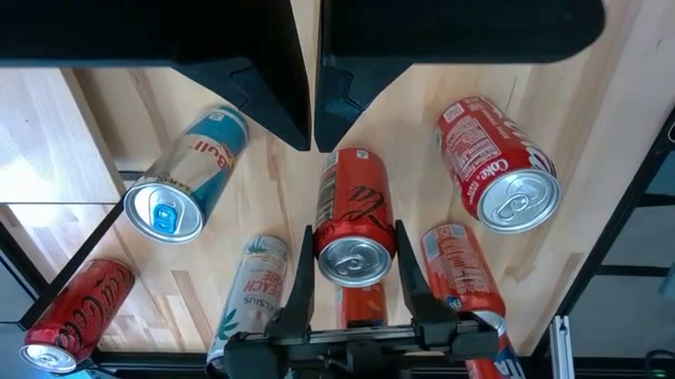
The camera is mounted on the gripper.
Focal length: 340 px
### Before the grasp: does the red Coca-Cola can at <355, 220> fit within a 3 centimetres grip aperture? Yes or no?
no

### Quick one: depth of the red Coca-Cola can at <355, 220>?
24.2 centimetres

